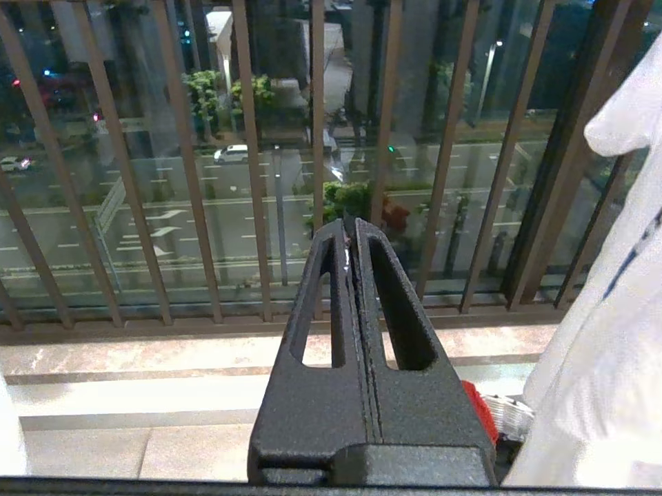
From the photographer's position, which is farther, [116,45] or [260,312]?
[260,312]

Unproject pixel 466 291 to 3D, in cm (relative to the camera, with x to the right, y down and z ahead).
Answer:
(35.3, 11.5, 119.7)

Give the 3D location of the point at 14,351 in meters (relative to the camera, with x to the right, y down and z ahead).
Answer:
(-0.873, 0.286, 1.185)

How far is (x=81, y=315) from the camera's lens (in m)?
1.190

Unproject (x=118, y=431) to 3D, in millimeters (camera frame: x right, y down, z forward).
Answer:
(-626, 542, 1282)

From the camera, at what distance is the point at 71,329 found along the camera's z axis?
1184 mm

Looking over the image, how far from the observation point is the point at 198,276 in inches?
44.86

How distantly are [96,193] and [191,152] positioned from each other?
0.246 meters

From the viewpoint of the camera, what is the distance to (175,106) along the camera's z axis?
861mm

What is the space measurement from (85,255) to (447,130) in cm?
88.4

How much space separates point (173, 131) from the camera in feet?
2.938

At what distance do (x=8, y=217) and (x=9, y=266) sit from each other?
0.167 meters

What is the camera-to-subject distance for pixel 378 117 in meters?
0.909

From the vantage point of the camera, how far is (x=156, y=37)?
78.6 centimetres

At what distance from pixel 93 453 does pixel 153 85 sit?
1036 millimetres

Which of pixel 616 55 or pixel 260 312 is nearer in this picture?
pixel 616 55

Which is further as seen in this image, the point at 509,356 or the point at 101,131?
the point at 509,356

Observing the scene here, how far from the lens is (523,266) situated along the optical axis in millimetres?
1137

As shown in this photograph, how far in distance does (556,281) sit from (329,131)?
73.4 centimetres

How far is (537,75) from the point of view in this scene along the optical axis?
0.881m

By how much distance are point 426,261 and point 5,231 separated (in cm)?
101.0
